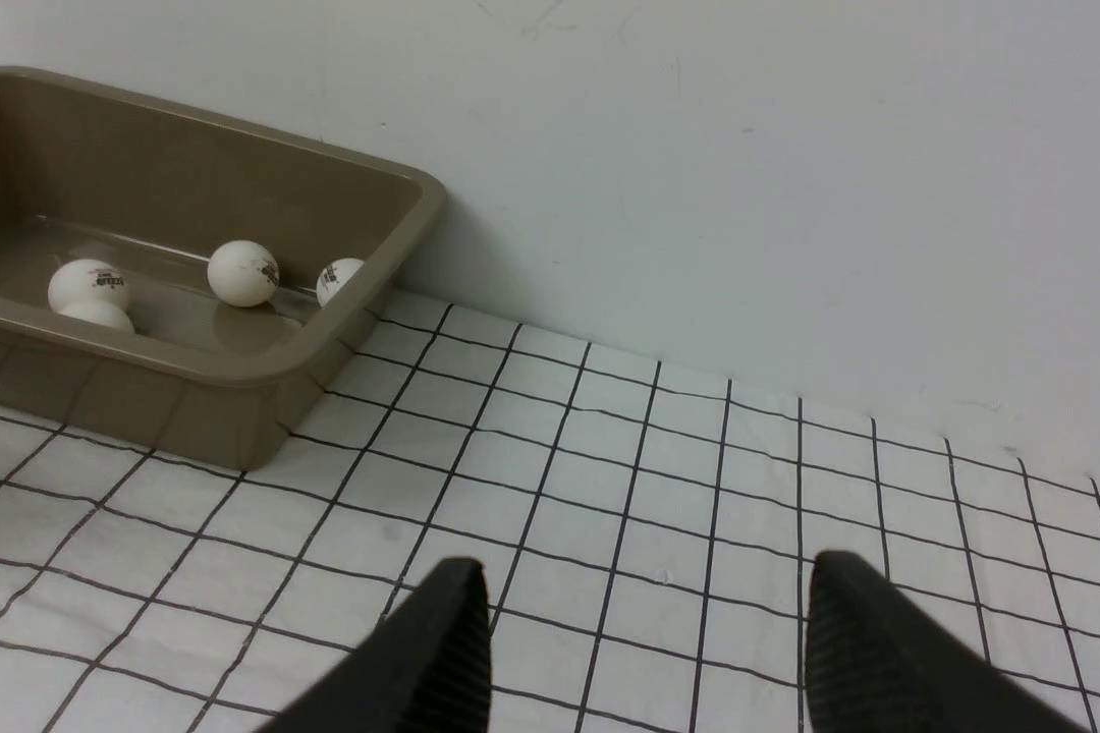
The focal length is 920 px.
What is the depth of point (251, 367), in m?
0.394
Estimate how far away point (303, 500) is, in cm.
45.6
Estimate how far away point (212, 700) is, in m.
0.365
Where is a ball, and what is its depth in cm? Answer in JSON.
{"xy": [240, 266], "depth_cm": 54.2}
